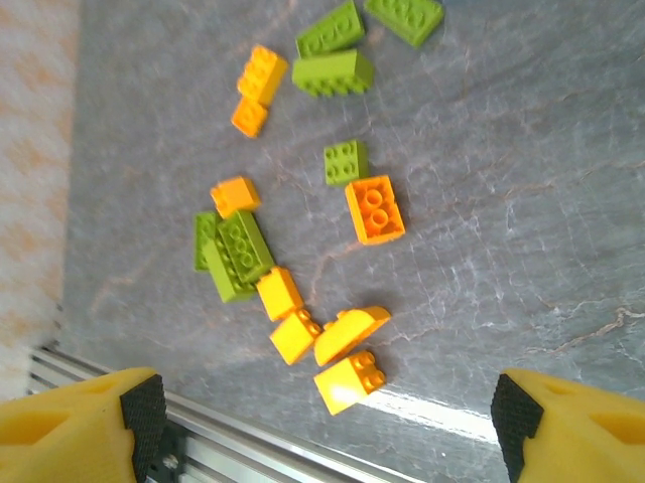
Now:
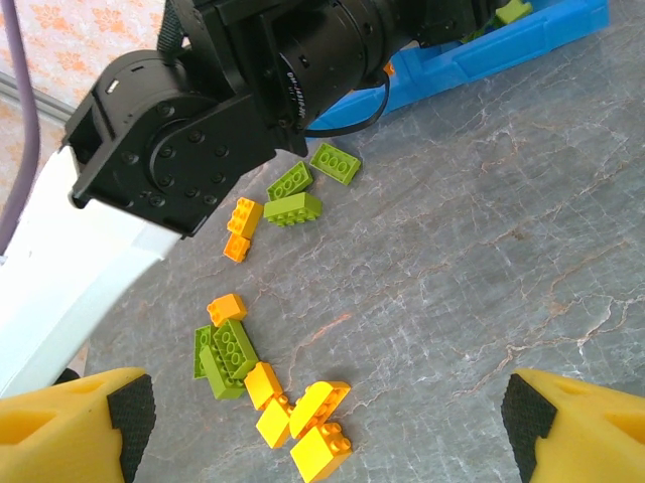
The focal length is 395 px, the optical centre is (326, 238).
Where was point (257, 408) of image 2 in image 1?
[272, 318]
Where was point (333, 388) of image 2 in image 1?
[373, 321]
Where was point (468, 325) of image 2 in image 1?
[566, 272]
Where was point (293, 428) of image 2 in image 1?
[320, 355]
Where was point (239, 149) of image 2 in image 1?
moved
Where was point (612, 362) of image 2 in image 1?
out of view
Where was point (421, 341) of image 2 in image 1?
[495, 280]
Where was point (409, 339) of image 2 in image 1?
[479, 274]
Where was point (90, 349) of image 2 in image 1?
[68, 210]
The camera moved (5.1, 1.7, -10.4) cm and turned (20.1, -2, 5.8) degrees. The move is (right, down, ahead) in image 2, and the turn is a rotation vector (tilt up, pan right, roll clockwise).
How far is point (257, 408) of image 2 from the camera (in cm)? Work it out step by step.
Same point in image 1: (272, 318)
Lens distortion: small
Corrected for the turn = (272, 318) rotated by (-20.1, 2, -5.8) degrees = (296, 485)
Parallax in y = 485 - 408 = 77 px
Pixels from centre = 485 - 238 = 247 px
Depth = (focal length * move down - pixels from centre * move ahead) / parallax = (395 * 1.7 - 247 * (-10.4)) / 77 = (671.5 - (-2568.8)) / 77 = 3240.3 / 77 = 42.1 cm
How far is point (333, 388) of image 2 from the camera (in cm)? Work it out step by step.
Same point in image 1: (373, 321)
Lens distortion: small
Corrected for the turn = (373, 321) rotated by (-20.1, 2, -5.8) degrees = (413, 478)
Parallax in y = 478 - 388 = 90 px
Pixels from centre = 478 - 238 = 240 px
Depth = (focal length * move down - pixels from centre * move ahead) / parallax = (395 * 1.7 - 240 * (-10.4)) / 90 = (671.5 - (-2496)) / 90 = 3167.5 / 90 = 35.2 cm
